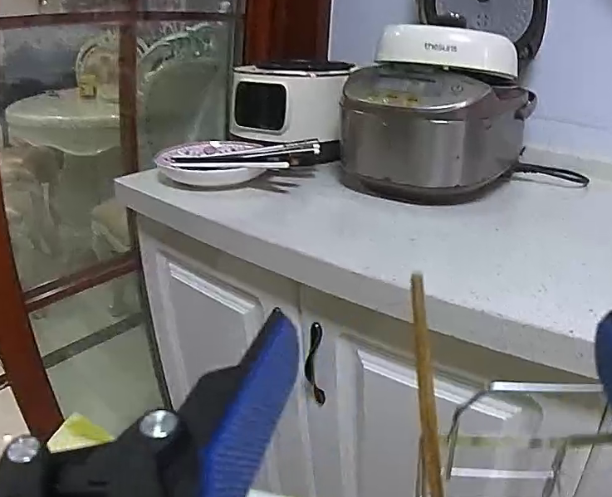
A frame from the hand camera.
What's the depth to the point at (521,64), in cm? 84.9
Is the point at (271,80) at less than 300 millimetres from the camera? no
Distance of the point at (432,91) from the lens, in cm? 65.2
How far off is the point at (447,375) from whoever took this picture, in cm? 52.6
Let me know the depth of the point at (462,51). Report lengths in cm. 64.1
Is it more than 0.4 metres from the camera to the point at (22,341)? yes
